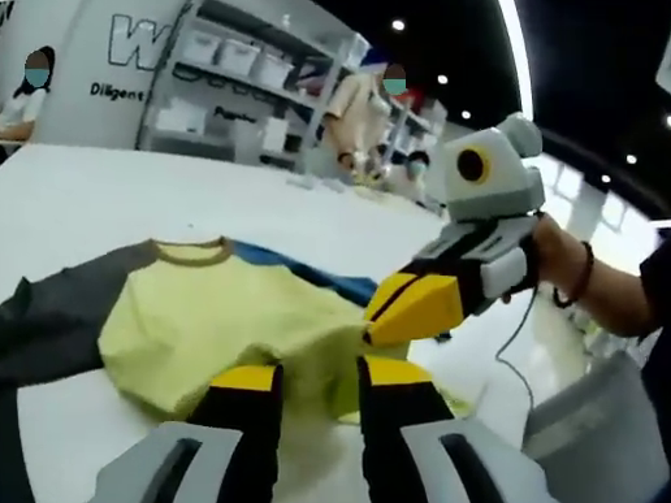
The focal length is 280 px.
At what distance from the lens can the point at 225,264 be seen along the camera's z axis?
1.206 feet

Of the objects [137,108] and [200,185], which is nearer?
[200,185]

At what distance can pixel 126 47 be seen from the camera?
1.302 metres

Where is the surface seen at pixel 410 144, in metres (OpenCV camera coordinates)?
(1.236, -1.713, 4.150)

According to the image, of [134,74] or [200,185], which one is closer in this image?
[200,185]

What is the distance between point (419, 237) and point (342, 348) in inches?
37.62

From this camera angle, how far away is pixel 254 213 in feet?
2.001

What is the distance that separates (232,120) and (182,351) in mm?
2858

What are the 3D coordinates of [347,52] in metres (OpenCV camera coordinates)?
(0.160, -2.084, 2.365)

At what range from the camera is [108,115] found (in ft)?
4.993

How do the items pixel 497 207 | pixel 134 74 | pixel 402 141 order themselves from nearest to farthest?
pixel 497 207 < pixel 134 74 < pixel 402 141

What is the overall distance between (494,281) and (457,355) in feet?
1.003

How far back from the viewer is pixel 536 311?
28.86 inches

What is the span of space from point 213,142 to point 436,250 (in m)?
2.127

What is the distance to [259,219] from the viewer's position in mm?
590

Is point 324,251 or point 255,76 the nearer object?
point 324,251

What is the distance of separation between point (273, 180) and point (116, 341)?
917 mm

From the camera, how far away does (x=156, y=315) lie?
230mm

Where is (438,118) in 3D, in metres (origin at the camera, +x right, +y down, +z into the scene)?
(2.042, -2.526, 4.650)

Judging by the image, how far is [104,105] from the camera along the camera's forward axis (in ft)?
4.761

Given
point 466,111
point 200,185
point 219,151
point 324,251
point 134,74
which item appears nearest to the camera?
point 324,251

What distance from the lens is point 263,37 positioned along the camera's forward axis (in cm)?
206.3

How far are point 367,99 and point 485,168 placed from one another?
62.63 inches
